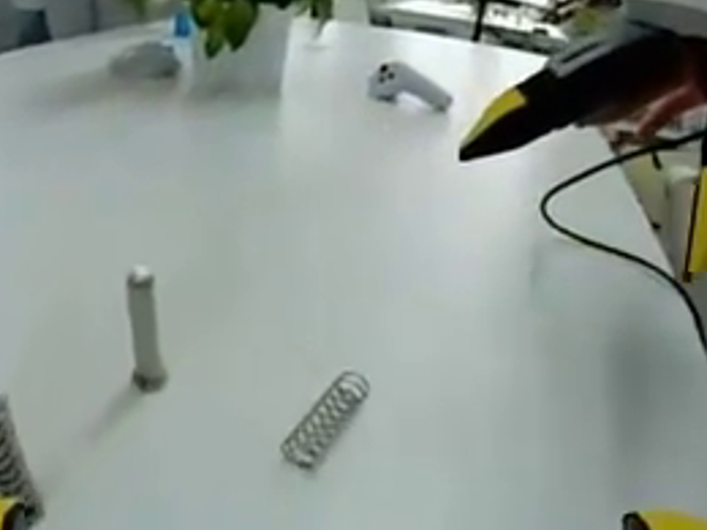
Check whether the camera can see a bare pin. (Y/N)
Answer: Y
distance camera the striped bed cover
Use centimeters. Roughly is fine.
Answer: I don't see any striped bed cover in this image.
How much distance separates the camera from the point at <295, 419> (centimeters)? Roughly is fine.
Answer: About 24 cm.
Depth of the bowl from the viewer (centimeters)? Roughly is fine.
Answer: I don't see a bowl.
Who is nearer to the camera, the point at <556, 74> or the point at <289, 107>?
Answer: The point at <556, 74> is the nearer one.
